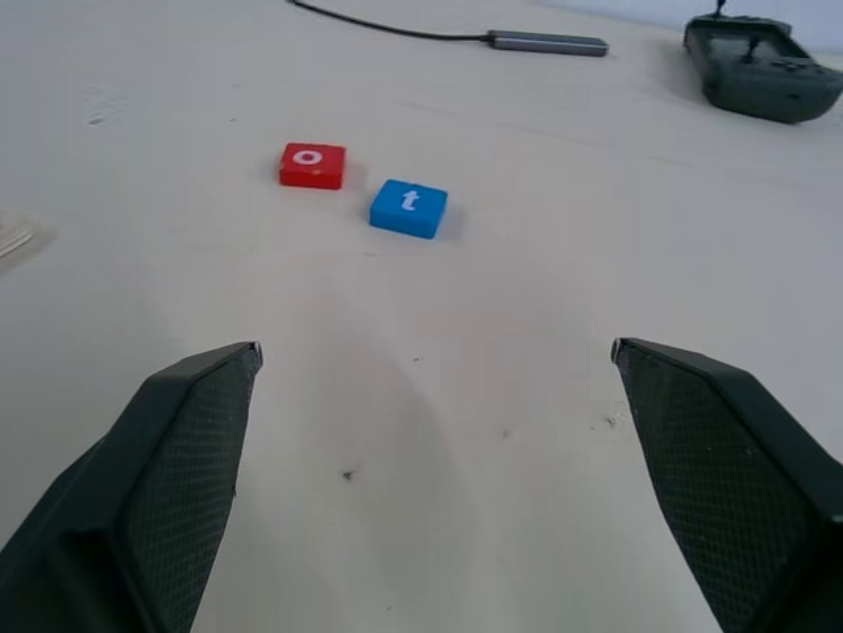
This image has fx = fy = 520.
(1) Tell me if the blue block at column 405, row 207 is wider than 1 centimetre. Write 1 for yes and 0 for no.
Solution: 1
